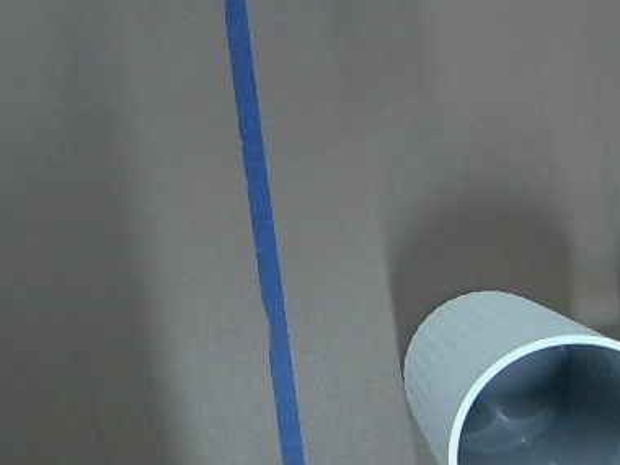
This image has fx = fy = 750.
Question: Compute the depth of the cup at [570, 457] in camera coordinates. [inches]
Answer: 13.3

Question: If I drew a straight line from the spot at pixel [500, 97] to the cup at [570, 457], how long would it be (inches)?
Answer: 6.3

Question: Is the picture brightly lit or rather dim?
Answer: It is rather dim, with soft shadows on the surface.

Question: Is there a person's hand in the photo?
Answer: No, there is no hand in view.

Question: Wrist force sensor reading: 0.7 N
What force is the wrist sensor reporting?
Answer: 0.7 N

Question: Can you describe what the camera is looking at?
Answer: The camera is looking at a plain greyish-brown surface with a strip of blue tape running from top to bottom. A pale, hollow cup-like object is at the lower right, with its open end partly out of the frame. A soft shadow falls on the surface beside it.

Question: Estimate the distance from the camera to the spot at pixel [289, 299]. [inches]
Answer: 13.9

